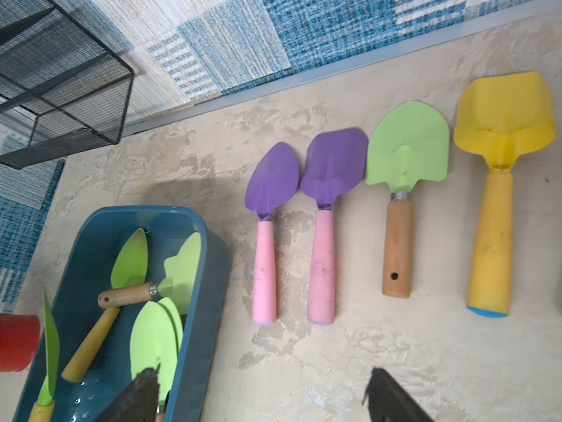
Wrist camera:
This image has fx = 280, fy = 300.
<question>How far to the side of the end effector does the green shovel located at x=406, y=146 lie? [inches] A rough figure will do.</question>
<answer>5 inches right</answer>
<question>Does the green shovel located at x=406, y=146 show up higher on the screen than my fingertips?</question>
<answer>yes</answer>
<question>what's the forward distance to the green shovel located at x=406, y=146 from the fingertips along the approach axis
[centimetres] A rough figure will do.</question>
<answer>22 centimetres</answer>
